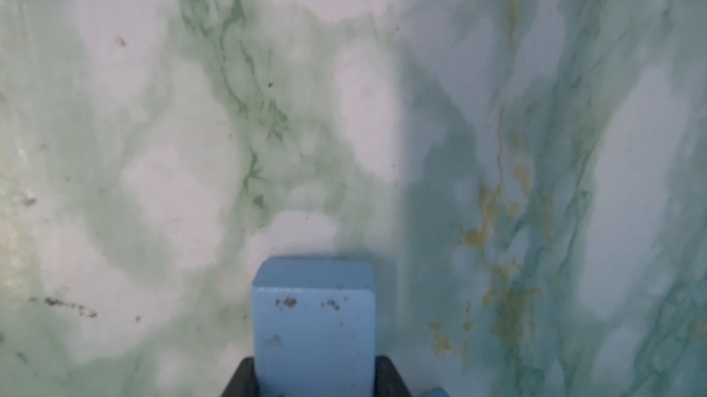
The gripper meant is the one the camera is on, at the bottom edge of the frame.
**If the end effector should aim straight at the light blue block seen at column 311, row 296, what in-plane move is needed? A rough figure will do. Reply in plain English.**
The offset is 0 cm right and 3 cm up.

